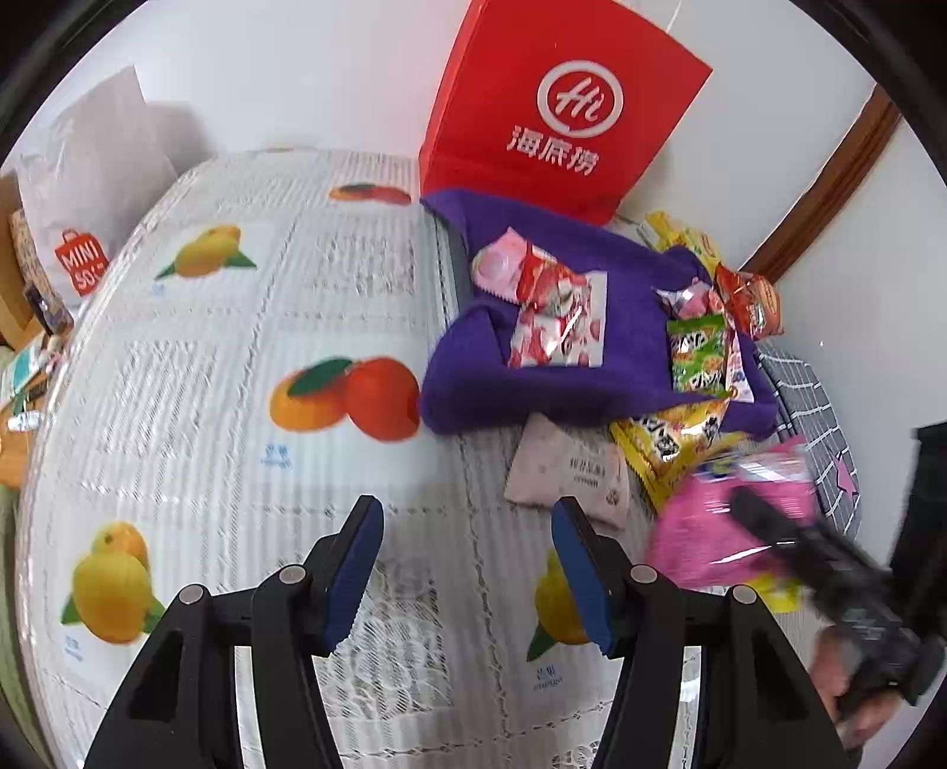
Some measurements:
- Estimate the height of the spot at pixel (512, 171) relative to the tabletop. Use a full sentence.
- Measured up from the tabletop, the spot at pixel (512, 171) is at 4.9 centimetres.
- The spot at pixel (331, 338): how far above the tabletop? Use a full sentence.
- Relative to the tabletop, the height of the spot at pixel (331, 338) is 0.0 centimetres.
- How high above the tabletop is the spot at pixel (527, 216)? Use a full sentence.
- Relative to the tabletop, the height of the spot at pixel (527, 216) is 2.8 centimetres.
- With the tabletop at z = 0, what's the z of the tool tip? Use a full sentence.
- To bring its tips level with the tabletop, the hand must descend 4.4 centimetres.
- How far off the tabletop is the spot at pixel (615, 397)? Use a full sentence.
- Relative to the tabletop, the height of the spot at pixel (615, 397) is 2.9 centimetres.
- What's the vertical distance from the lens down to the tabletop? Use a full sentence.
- The camera is 16.9 centimetres above the tabletop.
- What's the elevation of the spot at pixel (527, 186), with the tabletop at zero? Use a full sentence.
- Measured up from the tabletop, the spot at pixel (527, 186) is at 3.7 centimetres.
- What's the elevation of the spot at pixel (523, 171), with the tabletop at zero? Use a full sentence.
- Relative to the tabletop, the height of the spot at pixel (523, 171) is 5.2 centimetres.
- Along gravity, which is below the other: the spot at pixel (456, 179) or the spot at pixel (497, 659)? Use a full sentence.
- The one that's lower is the spot at pixel (497, 659).
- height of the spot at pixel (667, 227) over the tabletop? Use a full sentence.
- Measured up from the tabletop, the spot at pixel (667, 227) is at 4.3 centimetres.
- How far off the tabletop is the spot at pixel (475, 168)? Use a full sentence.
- The spot at pixel (475, 168) is 4.2 centimetres above the tabletop.
